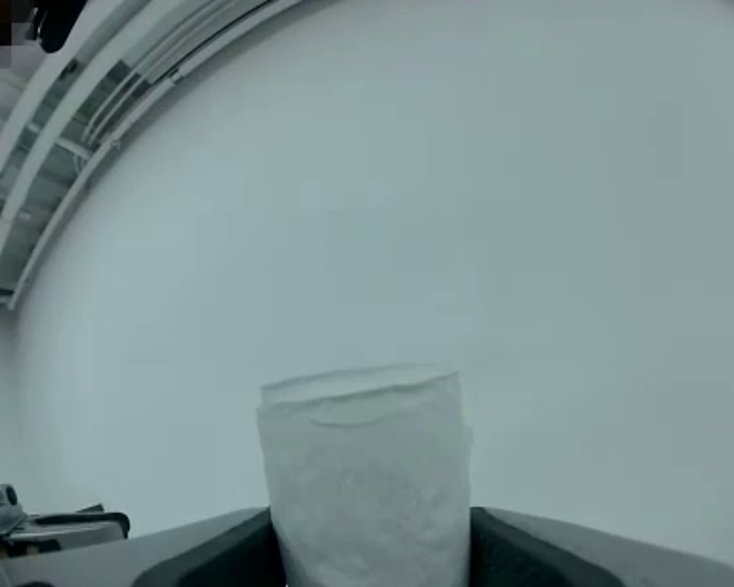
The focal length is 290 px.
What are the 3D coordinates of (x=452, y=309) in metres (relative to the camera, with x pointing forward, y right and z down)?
(0.492, 0.149, 0.025)

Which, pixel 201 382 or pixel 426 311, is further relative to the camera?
pixel 201 382

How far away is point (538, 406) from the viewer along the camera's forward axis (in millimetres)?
407

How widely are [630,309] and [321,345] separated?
573 mm

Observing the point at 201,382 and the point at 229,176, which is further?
the point at 229,176

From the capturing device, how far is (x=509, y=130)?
1.843ft

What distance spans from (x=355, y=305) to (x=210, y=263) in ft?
1.368

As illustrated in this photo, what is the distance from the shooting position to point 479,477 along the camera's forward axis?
1.307 feet

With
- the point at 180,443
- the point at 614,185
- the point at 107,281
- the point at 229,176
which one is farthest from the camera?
the point at 107,281

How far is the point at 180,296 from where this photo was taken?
2.316 feet

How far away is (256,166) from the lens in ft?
2.419

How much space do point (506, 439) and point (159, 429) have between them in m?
0.848

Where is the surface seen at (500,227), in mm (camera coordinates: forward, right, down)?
(509, 241, -127)

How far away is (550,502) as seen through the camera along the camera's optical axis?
351mm

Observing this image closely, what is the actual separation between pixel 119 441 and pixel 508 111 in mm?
1396

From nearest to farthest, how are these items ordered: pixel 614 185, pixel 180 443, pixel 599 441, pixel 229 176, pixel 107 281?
pixel 599 441 < pixel 614 185 < pixel 180 443 < pixel 229 176 < pixel 107 281

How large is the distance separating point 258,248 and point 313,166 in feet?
0.753

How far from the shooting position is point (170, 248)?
770 millimetres

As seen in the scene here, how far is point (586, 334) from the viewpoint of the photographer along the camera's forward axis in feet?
1.368

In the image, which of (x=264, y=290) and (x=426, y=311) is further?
(x=264, y=290)

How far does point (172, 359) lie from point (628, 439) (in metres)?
1.020

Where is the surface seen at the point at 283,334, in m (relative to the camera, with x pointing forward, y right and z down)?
(0.575, -0.172, 0.080)

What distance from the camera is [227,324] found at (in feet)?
2.064
